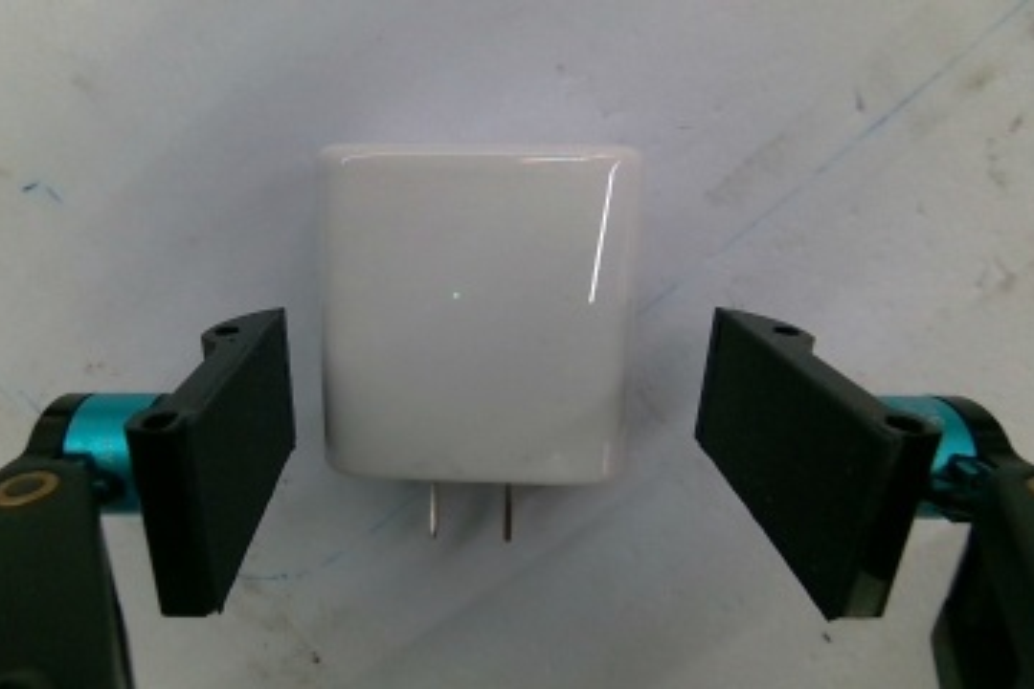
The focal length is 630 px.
Q1. Is the white USB charger block at [481, 236] small enough across to fit a 1in opening?
1: Yes
2: No
A1. 2: No

